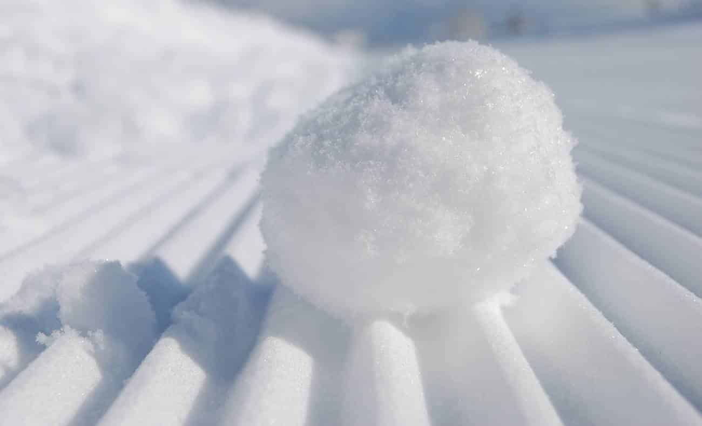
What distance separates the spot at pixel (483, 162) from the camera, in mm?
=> 213 millimetres.
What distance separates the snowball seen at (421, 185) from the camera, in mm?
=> 212 millimetres.
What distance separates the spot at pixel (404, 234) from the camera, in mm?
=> 212 millimetres.
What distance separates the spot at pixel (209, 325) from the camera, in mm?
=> 227 millimetres.
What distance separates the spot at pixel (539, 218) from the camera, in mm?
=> 216 millimetres.
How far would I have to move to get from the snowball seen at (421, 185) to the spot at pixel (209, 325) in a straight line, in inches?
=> 3.0 inches.
